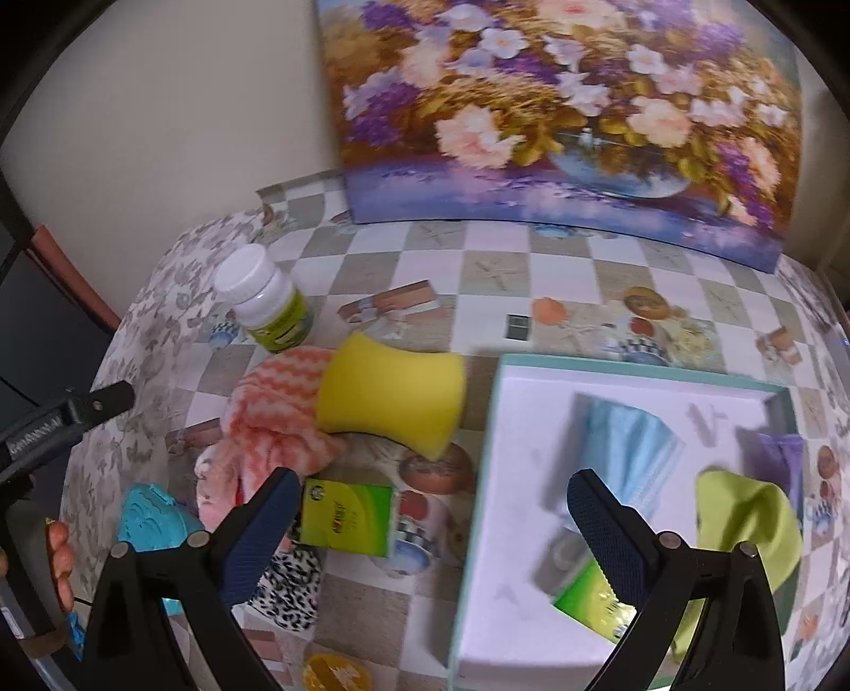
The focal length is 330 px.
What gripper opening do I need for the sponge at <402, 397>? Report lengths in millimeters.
61 millimeters
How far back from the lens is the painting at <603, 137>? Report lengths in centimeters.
23.2 centimeters
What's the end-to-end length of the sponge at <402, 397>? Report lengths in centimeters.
9.9 centimeters
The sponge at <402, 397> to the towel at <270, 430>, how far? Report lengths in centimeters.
9.8 centimeters
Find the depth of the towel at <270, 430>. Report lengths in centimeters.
20.7 centimeters
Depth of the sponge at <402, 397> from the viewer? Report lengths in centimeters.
21.3 centimeters
